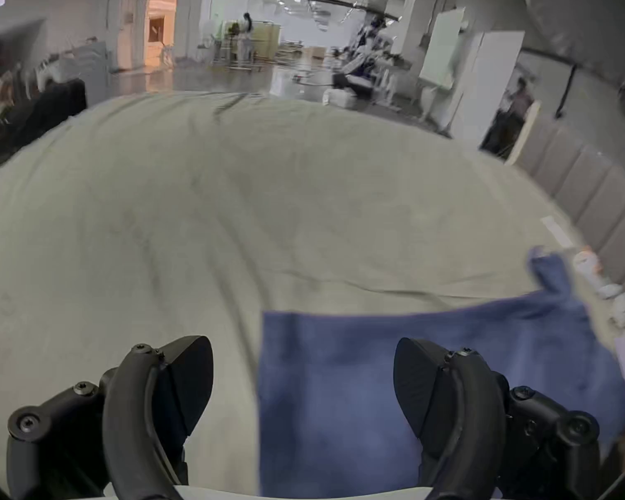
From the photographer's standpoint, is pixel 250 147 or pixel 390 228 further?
pixel 250 147

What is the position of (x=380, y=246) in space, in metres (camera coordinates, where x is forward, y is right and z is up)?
(0.253, 0.075, 0.004)

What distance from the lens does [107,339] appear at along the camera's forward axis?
0.447 ft

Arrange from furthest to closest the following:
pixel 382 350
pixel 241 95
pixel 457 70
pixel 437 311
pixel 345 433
pixel 457 70
pixel 241 95
pixel 437 311
pixel 382 350
pixel 345 433

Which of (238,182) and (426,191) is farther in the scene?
(426,191)

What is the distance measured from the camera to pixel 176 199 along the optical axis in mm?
253

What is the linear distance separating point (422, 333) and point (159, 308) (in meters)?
0.224

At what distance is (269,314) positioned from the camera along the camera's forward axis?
0.599 feet

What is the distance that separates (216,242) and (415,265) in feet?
0.682

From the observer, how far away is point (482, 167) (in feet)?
1.710

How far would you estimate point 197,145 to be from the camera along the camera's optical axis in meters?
0.350

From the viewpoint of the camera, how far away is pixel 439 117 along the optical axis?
122.54 inches

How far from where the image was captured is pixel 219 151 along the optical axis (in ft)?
1.119

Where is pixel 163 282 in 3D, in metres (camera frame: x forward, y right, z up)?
(0.182, -0.131, -0.031)

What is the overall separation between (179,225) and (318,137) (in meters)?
0.323

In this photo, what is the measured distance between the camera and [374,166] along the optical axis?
0.381 m

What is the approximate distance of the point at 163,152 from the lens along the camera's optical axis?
32.5 cm

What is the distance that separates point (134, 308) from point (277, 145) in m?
0.334

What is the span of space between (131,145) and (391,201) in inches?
18.77

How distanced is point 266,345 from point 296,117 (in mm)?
510

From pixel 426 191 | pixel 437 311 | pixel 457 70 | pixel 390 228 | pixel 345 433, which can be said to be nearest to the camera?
pixel 345 433

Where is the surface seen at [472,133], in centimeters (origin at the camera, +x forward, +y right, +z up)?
(233.2, 207.2, 145.0)

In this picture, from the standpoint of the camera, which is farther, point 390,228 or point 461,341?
point 390,228
